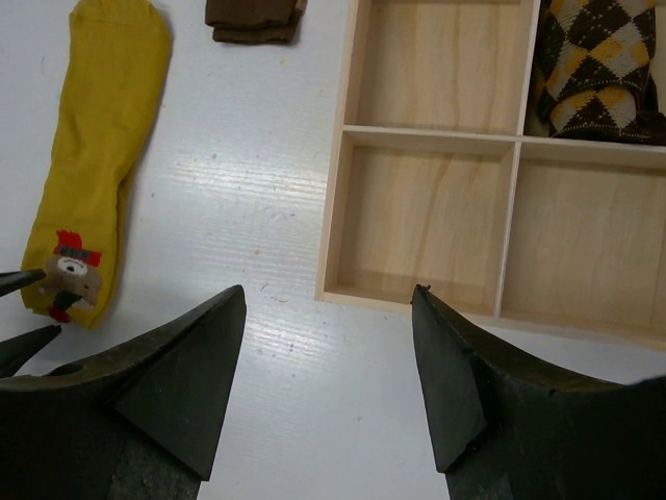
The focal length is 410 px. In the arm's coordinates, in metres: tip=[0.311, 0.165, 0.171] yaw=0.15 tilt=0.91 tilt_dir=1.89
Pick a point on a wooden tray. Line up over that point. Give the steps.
Wooden tray: pixel (535, 231)
Going straight down, the gripper lands at: (380, 275)
Gap right in the image ≈ 0.108 m
Gap up in the image ≈ 0.032 m
Image right, in the arm's axes = (cos(yaw), sin(yaw)) = (cos(0.15), sin(0.15)) = (0.989, 0.149)
Image up, in the arm's axes = (-sin(yaw), cos(yaw)) = (-0.149, 0.989)
Move = gap right × image right + gap up × image up = 0.108 × (0.989, 0.149) + 0.032 × (-0.149, 0.989) = (0.102, 0.048) m
New position = tip + move = (0.311, 0.165) + (0.102, 0.048) = (0.413, 0.213) m
Distance to move = √(0.102² + 0.048²) = 0.113 m
Lined up already (within 0.02 m)? 0.113 ≥ 0.02, so no
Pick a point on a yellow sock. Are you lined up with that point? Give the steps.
Yellow sock: pixel (121, 36)
Going straight down, the gripper lands at: (380, 275)
Gap right in the image ≈ -0.207 m
Gap up in the image ≈ 0.191 m
Image right, in the arm's axes = (cos(yaw), sin(yaw)) = (cos(0.15), sin(0.15)) = (0.989, 0.149)
Image up, in the arm's axes = (-sin(yaw), cos(yaw)) = (-0.149, 0.989)
Move = gap right × image right + gap up × image up = -0.207 × (0.989, 0.149) + 0.191 × (-0.149, 0.989) = (-0.233, 0.158) m
New position = tip + move = (0.311, 0.165) + (-0.233, 0.158) = (0.078, 0.323) m
Distance to move = √((-0.233)² + 0.158²) = 0.282 m
Lined up (within 0.02 m)? 0.282 ≥ 0.02, so no
